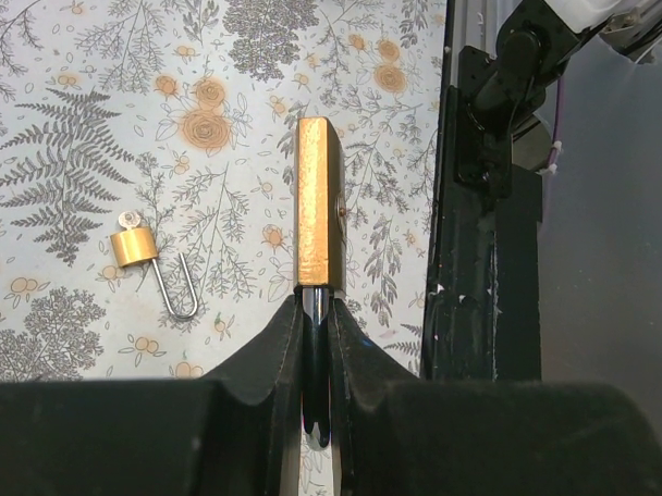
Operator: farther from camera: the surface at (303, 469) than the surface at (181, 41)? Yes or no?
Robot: No.
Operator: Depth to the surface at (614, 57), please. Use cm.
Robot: Approximately 64.8 cm.
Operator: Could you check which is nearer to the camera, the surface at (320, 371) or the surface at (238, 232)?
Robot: The surface at (320, 371).
